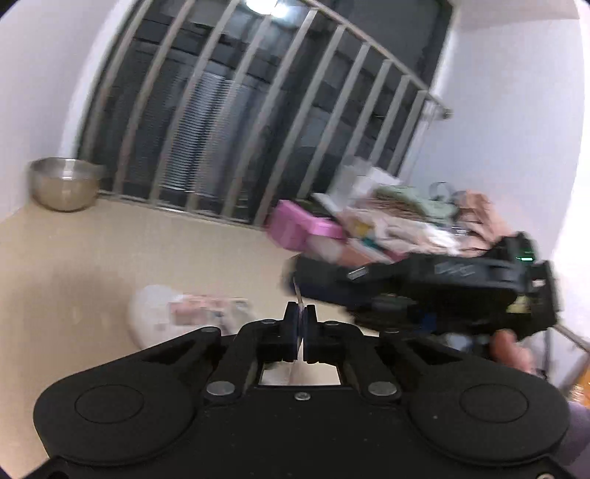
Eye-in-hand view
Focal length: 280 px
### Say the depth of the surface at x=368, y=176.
90.5 centimeters.

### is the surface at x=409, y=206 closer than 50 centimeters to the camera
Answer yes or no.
No.

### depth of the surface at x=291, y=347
9.1 centimeters.

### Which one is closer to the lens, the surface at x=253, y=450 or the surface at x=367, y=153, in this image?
The surface at x=253, y=450.

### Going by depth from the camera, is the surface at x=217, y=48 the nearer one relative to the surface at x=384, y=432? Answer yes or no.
No.

